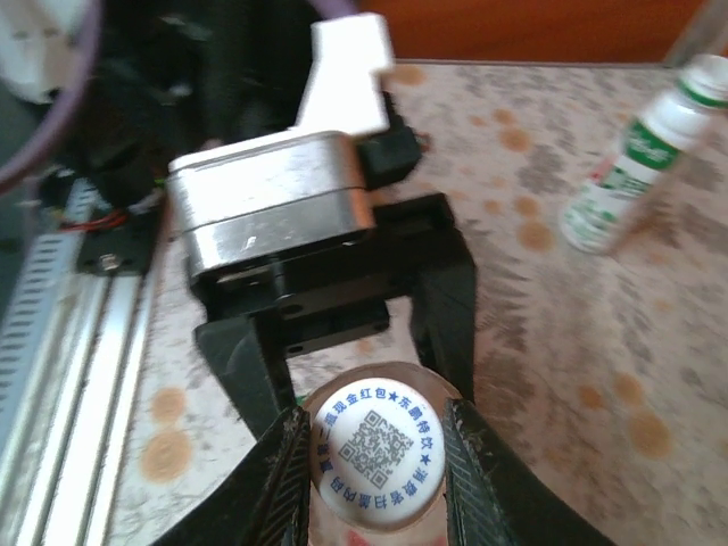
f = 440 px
**Which is horizontally closer to the image's left edge, the white cap at 378,443 or the white bottle at 676,122?**
the white cap

**Does nudging the white cap at 378,443 toward the right edge of the picture mean closing in on the white bottle at 676,122 sideways?**
yes

